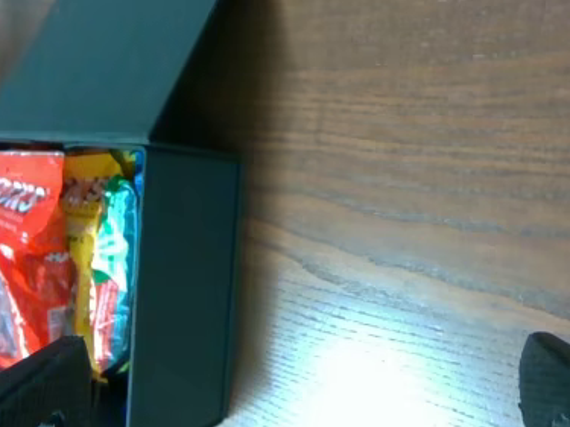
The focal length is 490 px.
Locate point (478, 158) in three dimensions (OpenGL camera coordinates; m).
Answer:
(0.096, 0.027, -0.242)

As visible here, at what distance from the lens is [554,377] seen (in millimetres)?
81

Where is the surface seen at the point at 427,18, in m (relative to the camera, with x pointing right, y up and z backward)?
(0.076, 0.104, -0.256)

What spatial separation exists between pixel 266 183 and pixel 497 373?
0.169 m

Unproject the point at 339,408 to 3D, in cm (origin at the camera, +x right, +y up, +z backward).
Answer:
(3.2, -11.2, -28.9)

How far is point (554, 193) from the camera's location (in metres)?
0.224

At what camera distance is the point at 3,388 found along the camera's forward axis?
7.5 centimetres

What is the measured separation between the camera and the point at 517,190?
233 mm

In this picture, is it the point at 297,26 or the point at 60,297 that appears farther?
the point at 60,297

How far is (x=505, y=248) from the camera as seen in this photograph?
236 millimetres

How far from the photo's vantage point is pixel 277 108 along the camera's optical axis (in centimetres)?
31.1

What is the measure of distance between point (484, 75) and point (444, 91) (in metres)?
0.021

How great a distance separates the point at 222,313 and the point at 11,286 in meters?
0.137

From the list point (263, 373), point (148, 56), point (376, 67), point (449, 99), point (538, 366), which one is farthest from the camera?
point (263, 373)

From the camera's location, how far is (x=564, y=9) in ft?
0.719

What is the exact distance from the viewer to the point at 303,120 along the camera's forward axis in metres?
0.301

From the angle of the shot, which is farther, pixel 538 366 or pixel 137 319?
pixel 137 319

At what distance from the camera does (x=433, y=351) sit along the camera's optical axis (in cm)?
25.7

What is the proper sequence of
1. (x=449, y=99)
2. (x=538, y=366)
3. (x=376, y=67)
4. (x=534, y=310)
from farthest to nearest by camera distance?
(x=376, y=67) > (x=449, y=99) > (x=534, y=310) > (x=538, y=366)

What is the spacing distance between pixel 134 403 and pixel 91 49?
0.757 ft

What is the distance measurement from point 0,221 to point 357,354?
0.249 metres

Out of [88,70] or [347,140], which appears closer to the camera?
[347,140]

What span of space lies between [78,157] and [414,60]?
8.95 inches
